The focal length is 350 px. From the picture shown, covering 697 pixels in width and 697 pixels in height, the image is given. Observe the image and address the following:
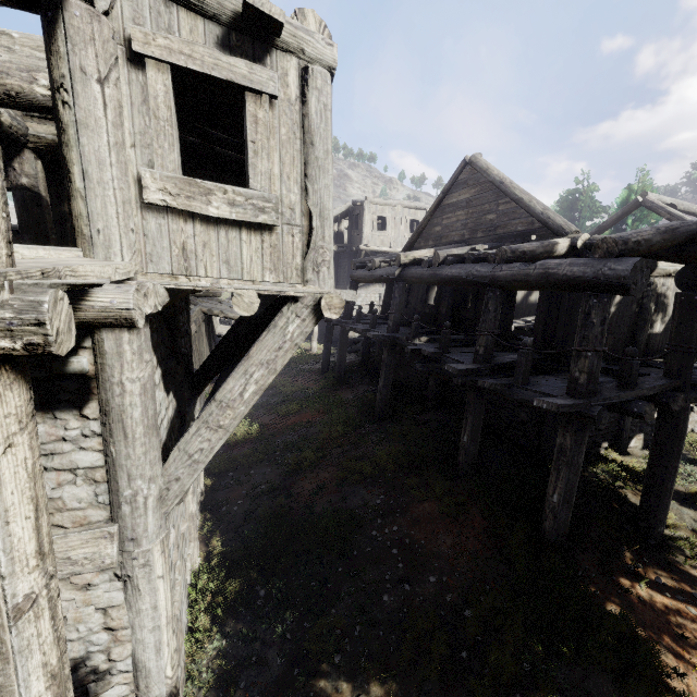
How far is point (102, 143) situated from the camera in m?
3.17

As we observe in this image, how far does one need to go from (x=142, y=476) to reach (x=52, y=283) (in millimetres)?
2813

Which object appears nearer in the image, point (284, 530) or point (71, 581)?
point (71, 581)

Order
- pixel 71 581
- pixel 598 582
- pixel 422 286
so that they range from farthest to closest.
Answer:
1. pixel 422 286
2. pixel 598 582
3. pixel 71 581

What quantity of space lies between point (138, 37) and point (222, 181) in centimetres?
448

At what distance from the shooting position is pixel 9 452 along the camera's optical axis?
5.45 feet

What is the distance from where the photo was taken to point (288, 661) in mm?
5316

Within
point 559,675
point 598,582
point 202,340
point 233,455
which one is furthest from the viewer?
point 202,340

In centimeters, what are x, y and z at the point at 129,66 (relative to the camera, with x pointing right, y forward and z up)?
(-207, 329, 266)

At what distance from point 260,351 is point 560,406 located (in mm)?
4602

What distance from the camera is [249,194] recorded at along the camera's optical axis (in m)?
3.77

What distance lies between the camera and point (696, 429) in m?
10.7

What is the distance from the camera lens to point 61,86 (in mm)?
3014

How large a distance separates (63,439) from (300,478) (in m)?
6.72

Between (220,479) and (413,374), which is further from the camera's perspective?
(413,374)

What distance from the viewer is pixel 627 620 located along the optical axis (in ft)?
15.9

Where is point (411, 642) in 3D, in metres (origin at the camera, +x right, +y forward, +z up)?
(0.93, 5.19, -4.37)

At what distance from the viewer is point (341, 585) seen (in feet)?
20.4

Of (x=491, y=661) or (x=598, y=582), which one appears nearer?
(x=491, y=661)

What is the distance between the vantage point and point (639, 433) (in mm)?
9836

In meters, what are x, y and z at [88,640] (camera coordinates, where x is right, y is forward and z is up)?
(-2.95, 3.96, -3.33)

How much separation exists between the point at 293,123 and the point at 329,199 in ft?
2.83

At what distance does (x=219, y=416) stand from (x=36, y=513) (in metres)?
2.33
